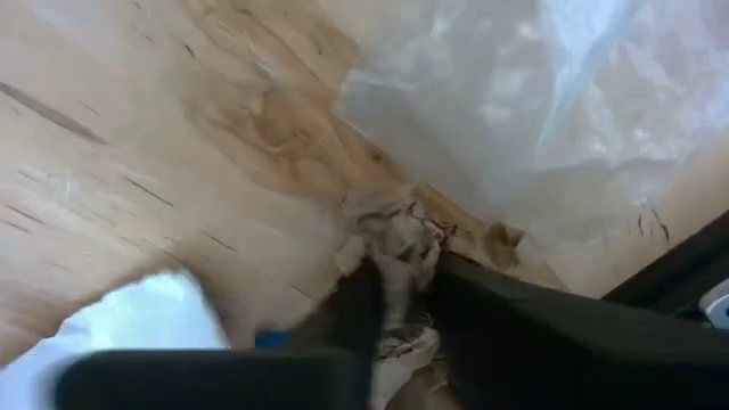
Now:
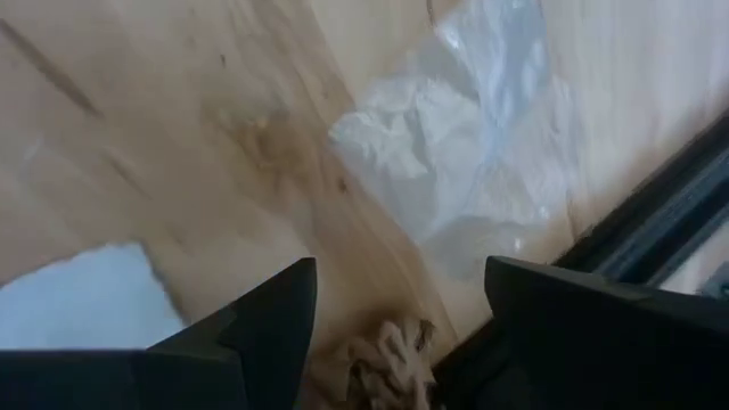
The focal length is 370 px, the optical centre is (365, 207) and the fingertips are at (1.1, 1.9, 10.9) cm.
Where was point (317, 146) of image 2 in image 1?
[328, 118]
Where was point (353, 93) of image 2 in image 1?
[355, 38]
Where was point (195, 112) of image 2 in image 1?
[179, 111]
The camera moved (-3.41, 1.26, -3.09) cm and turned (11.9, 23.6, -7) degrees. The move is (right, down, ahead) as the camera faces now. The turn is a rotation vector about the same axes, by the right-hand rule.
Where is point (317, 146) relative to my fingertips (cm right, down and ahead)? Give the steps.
In image 1: (328, 118)
Lens distortion: small
Corrected for the turn = (328, 118) rotated by (-11.9, -23.6, 7) degrees = (169, 177)
Shift in x = 169 - 317 = -148 px
Pixels from centre = 169 - 365 = -196 px
Depth = (focal length * move right - pixels from centre * move ahead) / shift = (370 * (-3.41) - (-196) * (-3.09)) / (-148) = (-1261.7 - 605.64) / (-148) = -1867.34 / (-148) = 12.6 cm
Right of the camera = (x - centre x) * depth / focal length = (317 - 365) * 12.6 / 370 = -1.6 cm
Down from the camera = (y - centre y) * depth / focal length = (146 - 207) * 12.6 / 370 = -2.1 cm
From the fingertips = (right, down, depth) - fingertips = (-1.6, -2.1, 12.6) - (1.1, 1.9, 10.9) = (-2.7, -4.0, 1.7) cm
Between the fingers? no
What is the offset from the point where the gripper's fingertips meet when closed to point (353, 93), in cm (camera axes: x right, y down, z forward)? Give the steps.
In image 1: (355, 38)
Lens distortion: small
Corrected for the turn = (355, 38) rotated by (-11.9, -23.6, 7) degrees = (216, 105)
Shift in x = 216 - 353 = -137 px
Pixels from centre = 216 - 365 = -149 px
Depth = (focal length * move right - pixels from centre * move ahead) / shift = (370 * (-3.41) - (-149) * (-3.09)) / (-137) = (-1261.7 - 460.41) / (-137) = -1722.11 / (-137) = 12.6 cm
Right of the camera = (x - centre x) * depth / focal length = (353 - 365) * 12.6 / 370 = -0.4 cm
Down from the camera = (y - centre y) * depth / focal length = (93 - 207) * 12.6 / 370 = -3.9 cm
From the fingertips = (right, down, depth) - fingertips = (-0.4, -3.9, 12.6) - (1.1, 1.9, 10.9) = (-1.5, -5.8, 1.7) cm
Between the fingers? no
